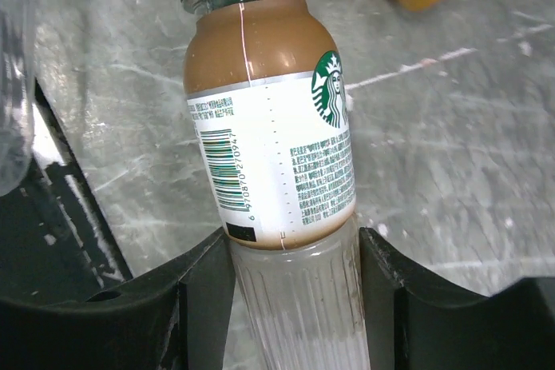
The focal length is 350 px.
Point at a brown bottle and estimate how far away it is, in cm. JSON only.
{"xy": [264, 89], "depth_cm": 9.8}
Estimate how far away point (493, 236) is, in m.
0.231
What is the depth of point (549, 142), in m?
0.230
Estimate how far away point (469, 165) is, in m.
0.215
